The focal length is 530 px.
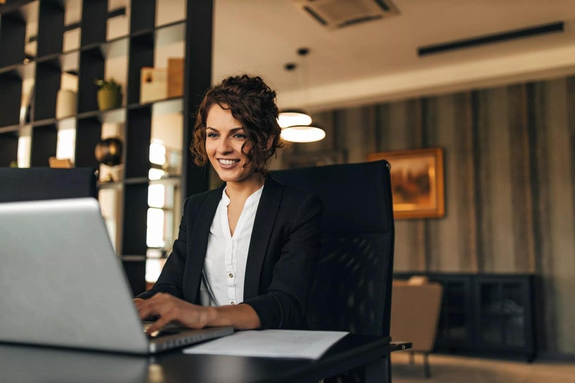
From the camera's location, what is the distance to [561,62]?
17.2ft

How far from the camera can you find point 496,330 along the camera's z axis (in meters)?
5.21

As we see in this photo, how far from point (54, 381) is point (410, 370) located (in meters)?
4.22

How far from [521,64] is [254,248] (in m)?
5.07

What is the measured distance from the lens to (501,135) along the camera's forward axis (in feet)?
18.9

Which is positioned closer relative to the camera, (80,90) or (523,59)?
(80,90)

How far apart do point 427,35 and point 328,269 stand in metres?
4.01

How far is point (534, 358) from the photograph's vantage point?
520cm

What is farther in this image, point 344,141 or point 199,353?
point 344,141

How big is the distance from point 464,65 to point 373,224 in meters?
4.78

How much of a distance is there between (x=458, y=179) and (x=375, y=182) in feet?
15.8

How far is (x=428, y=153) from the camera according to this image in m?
6.09

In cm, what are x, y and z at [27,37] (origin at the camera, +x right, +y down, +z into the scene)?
(-240, -142, 488)

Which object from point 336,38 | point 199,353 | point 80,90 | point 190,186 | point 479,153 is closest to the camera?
point 199,353

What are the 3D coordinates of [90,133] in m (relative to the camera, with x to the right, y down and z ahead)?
(-1.33, -0.39, 3.57)

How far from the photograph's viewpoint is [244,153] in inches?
53.2

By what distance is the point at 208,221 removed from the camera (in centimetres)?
134

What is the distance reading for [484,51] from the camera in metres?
5.30

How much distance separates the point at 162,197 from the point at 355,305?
21.6ft

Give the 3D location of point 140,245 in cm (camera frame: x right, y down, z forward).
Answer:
(-89, 33, 321)

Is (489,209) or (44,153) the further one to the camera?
(489,209)

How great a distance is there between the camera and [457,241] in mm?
5875

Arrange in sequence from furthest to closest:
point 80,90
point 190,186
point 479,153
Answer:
point 479,153, point 80,90, point 190,186
